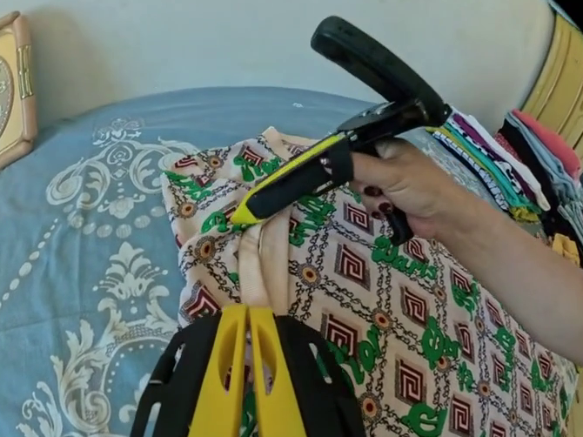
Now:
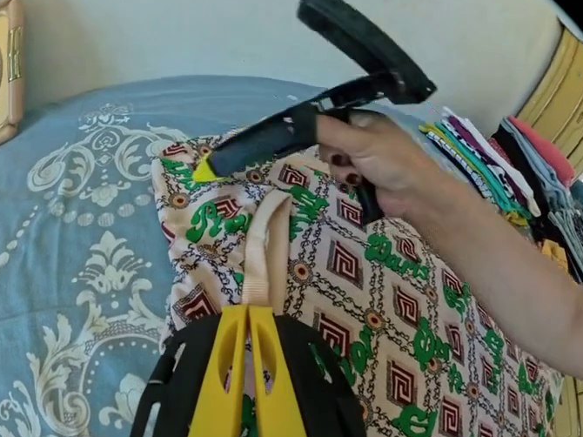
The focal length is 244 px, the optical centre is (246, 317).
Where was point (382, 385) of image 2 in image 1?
[390, 383]
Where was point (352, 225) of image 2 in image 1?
[359, 229]
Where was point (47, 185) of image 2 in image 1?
[66, 199]
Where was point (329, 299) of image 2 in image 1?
[337, 300]
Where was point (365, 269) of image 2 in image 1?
[371, 270]
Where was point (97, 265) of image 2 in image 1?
[116, 274]
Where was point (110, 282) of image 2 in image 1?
[129, 289]
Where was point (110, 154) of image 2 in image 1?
[124, 168]
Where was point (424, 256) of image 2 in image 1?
[431, 256]
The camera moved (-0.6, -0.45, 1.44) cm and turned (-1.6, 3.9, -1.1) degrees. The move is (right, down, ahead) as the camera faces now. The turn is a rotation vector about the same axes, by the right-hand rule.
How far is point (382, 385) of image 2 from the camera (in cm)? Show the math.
In image 1: (390, 383)
Lens distortion: too large to triangulate
Depth by eye ≈ 24.3 cm
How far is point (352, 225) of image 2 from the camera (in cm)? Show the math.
In image 1: (359, 229)
Lens distortion: too large to triangulate
Depth by eye ≈ 32.5 cm
